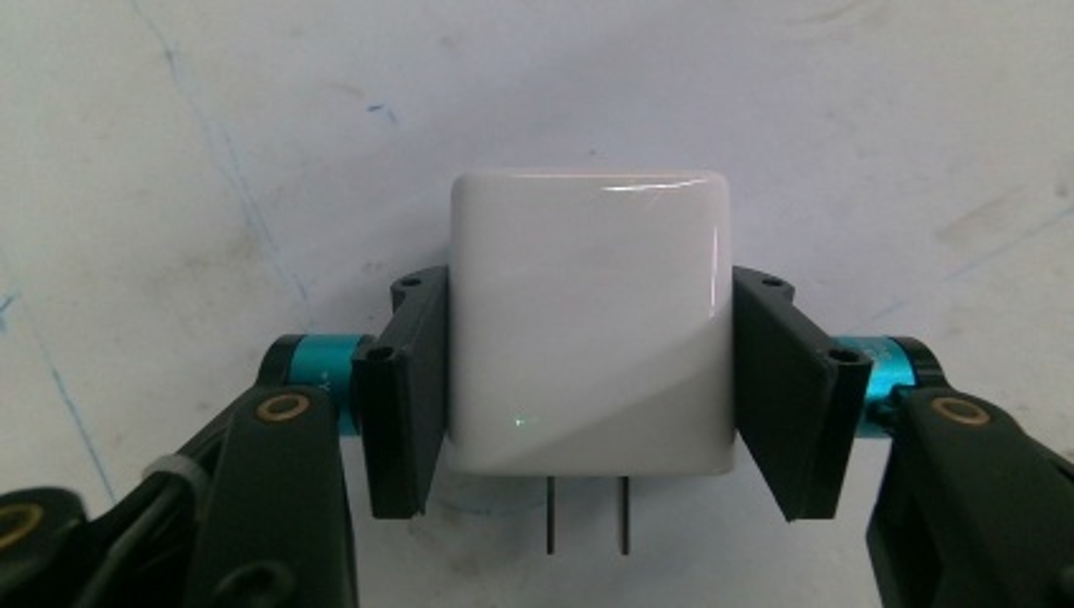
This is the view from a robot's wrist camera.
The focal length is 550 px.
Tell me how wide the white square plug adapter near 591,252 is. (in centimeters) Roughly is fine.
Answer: It measures about 4 cm.
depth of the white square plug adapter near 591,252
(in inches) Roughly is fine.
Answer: Approximately 3 in.
